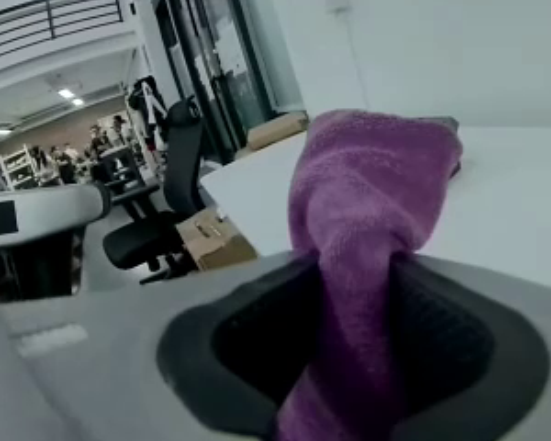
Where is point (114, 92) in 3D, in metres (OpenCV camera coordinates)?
(-3.228, -2.186, 4.895)

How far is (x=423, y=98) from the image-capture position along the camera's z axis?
75.0 centimetres

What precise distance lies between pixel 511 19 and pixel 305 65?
889mm

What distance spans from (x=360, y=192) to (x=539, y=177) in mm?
442

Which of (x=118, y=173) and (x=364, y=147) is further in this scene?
(x=118, y=173)

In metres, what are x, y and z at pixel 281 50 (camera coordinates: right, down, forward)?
(-0.003, -1.188, 1.752)

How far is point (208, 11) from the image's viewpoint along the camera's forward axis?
2.33m

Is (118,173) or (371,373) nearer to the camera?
(371,373)

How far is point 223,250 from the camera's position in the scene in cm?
117.9

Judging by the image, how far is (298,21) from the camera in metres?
1.00

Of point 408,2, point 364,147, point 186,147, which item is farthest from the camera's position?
point 186,147

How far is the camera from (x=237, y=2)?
179.5cm

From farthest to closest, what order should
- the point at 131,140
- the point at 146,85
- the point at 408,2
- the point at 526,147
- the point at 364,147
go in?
1. the point at 131,140
2. the point at 146,85
3. the point at 408,2
4. the point at 526,147
5. the point at 364,147

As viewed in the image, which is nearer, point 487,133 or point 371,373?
point 371,373

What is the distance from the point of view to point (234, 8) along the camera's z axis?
1.80 m

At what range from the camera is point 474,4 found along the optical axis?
1.455ft

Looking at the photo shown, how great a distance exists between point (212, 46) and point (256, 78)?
0.93m

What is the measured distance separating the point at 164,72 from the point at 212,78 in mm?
1940

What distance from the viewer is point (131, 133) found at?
15.523 ft

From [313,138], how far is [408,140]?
1.55 inches

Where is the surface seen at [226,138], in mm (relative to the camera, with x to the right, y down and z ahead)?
(-601, -932, 3274)

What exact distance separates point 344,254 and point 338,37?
1.08m

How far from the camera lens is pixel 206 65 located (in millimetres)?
2691
